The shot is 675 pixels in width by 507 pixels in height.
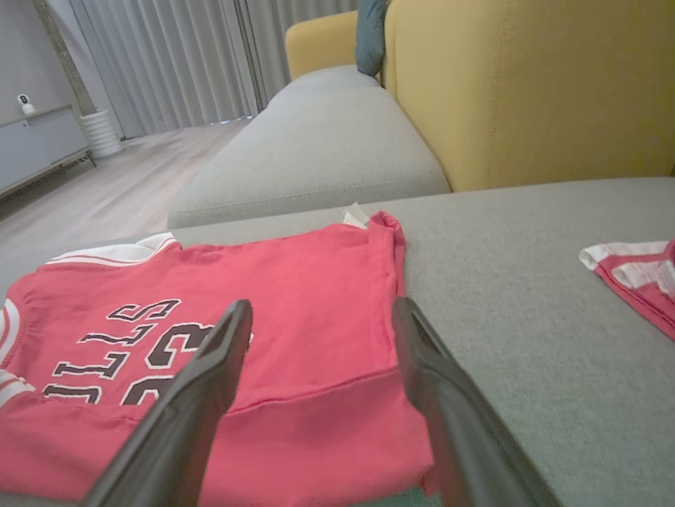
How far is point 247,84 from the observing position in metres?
3.47

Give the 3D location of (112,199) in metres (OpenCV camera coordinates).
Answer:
(-1.309, -0.316, 1.963)

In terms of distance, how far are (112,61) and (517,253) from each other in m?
4.38

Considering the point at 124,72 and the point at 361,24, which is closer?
the point at 361,24

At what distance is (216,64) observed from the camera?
11.220 feet

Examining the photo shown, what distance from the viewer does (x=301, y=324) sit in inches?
10.03

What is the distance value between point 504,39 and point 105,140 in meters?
3.49

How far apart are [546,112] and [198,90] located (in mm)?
3772

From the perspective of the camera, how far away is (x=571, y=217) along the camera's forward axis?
0.35 m

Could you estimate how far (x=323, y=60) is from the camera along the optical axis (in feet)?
8.52

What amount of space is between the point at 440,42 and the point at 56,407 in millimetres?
814

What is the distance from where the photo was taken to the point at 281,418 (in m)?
0.17

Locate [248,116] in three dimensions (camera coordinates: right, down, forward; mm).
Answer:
(-920, -1405, 3636)

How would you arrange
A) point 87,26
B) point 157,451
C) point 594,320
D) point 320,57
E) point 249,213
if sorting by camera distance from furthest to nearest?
point 87,26, point 320,57, point 249,213, point 594,320, point 157,451

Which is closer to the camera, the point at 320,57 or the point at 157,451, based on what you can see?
the point at 157,451

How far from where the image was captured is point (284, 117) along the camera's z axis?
1.14 meters

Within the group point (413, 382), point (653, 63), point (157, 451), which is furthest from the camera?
point (653, 63)

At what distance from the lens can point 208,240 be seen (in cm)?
42.1

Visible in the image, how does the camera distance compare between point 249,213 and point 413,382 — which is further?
point 249,213

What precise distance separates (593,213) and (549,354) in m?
0.21

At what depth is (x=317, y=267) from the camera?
313 mm

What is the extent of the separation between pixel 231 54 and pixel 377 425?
3912mm

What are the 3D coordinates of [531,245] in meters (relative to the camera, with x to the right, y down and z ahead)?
(0.168, -0.006, 0.310)
